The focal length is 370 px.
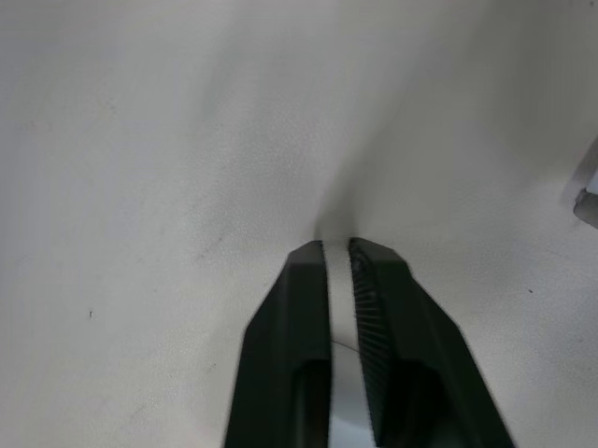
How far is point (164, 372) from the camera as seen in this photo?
0.399 feet

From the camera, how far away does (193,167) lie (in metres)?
0.099

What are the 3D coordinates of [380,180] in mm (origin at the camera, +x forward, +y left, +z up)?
(93, -20, 12)

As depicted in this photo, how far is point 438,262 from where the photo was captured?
9.8 cm

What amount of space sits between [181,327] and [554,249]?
0.357 ft

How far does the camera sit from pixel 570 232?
92mm

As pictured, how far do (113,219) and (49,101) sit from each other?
0.122 feet

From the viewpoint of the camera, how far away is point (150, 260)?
0.110 meters

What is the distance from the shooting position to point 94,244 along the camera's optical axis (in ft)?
0.367

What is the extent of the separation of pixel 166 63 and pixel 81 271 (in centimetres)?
7.1

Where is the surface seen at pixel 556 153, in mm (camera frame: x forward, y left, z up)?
(86, -60, 17)

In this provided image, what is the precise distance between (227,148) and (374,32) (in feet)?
0.149

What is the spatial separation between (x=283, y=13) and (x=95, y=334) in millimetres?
115

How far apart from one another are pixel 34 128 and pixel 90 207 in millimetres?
27

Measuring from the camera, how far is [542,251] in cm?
9.4

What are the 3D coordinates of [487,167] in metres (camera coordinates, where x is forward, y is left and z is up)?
(0.089, -0.045, 0.014)

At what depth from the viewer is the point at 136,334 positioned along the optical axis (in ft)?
0.390

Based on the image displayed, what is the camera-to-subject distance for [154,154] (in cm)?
10.0

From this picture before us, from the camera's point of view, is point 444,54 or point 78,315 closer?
point 444,54
